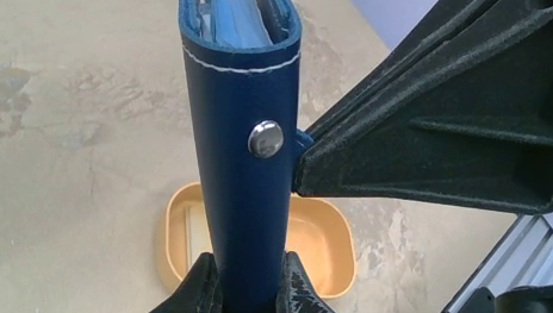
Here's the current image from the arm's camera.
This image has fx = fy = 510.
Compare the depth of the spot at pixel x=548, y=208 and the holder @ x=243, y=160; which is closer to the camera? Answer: holder @ x=243, y=160
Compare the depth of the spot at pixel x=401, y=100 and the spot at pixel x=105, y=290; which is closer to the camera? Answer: spot at pixel x=401, y=100
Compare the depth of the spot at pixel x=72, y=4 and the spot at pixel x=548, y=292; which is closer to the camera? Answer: spot at pixel x=548, y=292
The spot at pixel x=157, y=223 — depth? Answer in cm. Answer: 46.6
